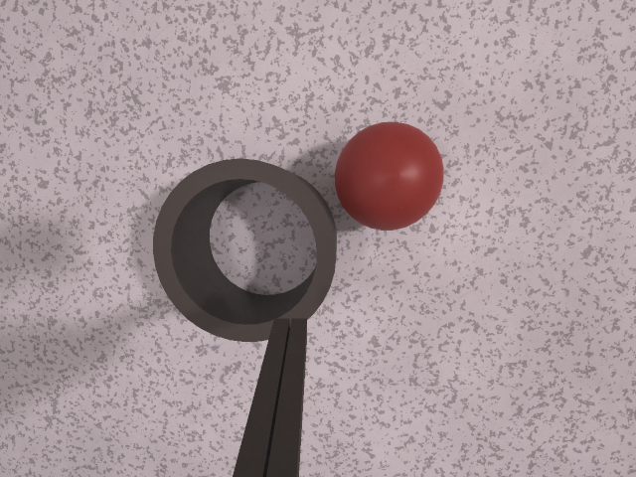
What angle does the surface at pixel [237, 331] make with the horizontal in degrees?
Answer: 0
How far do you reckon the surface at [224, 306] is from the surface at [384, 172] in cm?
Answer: 12
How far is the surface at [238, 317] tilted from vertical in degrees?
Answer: 0
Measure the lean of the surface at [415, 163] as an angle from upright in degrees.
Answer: 68
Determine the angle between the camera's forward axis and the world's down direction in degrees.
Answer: 9
